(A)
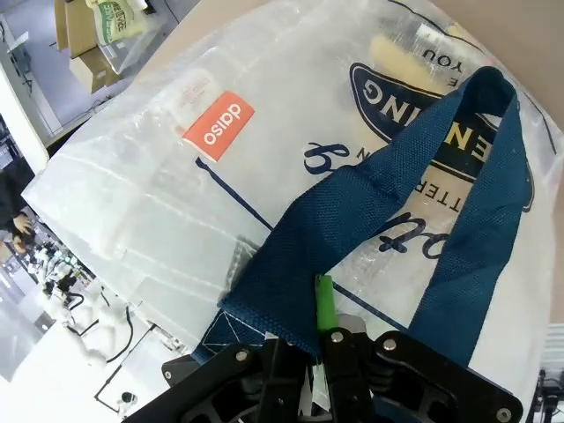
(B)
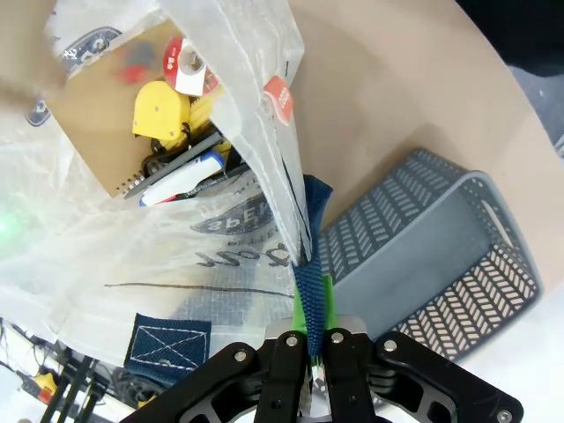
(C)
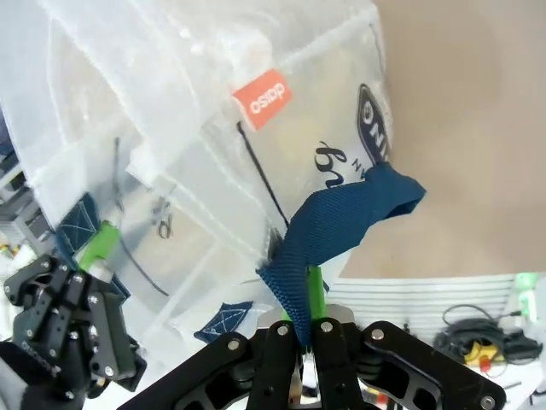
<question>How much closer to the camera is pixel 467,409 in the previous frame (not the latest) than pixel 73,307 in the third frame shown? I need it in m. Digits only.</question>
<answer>0.10</answer>
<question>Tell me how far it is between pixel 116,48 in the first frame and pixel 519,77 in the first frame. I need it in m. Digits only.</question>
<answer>2.14</answer>
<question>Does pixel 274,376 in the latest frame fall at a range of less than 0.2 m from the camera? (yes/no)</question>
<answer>yes</answer>
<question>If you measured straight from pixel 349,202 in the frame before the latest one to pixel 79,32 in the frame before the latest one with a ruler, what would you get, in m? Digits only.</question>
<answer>0.33</answer>
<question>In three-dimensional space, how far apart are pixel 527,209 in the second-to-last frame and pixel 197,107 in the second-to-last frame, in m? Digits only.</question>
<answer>0.46</answer>
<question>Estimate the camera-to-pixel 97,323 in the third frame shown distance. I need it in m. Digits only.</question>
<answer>0.16</answer>
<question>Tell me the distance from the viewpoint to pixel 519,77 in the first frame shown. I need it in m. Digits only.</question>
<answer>0.21</answer>
